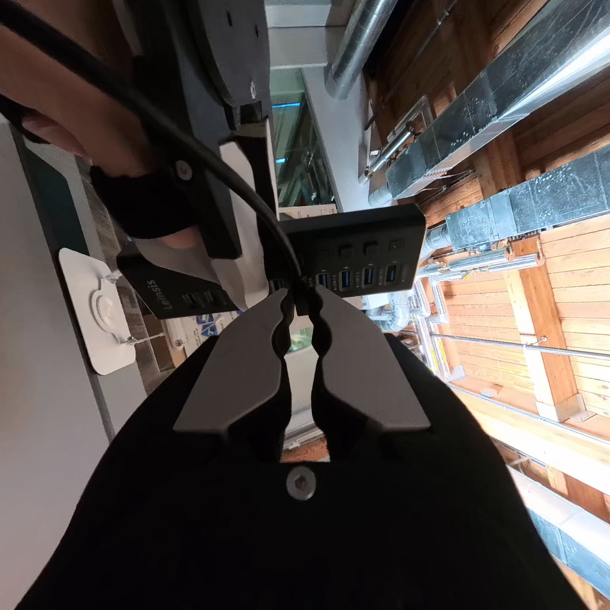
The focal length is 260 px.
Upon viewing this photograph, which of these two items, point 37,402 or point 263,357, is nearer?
point 263,357

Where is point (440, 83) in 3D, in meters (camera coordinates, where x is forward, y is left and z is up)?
(2.561, -1.353, 2.218)

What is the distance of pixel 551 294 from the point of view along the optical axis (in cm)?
215.6

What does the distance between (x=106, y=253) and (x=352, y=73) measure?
3143 millimetres

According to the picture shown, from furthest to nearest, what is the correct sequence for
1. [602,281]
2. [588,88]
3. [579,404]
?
[579,404] → [602,281] → [588,88]

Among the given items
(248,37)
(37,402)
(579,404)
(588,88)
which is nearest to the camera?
(248,37)

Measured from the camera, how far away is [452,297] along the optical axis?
10.505 feet

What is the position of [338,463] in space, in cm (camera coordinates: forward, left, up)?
(5.3, -0.7, -3.3)

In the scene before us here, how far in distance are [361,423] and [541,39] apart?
214.5 centimetres

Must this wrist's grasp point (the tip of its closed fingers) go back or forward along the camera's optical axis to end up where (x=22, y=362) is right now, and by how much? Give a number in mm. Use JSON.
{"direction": "forward", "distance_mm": 154}

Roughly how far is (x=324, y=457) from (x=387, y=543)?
3.288m

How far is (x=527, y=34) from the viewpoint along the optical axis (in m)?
1.310

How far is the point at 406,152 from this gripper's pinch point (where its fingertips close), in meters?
2.738

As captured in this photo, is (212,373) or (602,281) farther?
(602,281)

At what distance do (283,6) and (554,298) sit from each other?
12.417 feet

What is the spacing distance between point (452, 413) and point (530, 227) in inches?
85.15

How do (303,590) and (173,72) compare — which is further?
(173,72)

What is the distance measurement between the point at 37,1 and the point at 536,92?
2124mm

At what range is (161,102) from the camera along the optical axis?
0.068m

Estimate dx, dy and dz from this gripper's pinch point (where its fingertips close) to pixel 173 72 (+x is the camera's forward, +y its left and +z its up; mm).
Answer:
(-81, 32, 51)

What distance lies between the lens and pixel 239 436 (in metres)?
0.064

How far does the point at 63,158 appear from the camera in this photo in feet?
1.707

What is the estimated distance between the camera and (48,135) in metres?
0.103

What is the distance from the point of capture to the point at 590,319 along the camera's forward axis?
6.505 feet

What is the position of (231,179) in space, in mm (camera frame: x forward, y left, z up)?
(83, 24, 41)

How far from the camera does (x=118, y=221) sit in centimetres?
9.7

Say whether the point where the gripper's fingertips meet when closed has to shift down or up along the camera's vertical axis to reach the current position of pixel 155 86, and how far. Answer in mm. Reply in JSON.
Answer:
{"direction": "up", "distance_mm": 49}
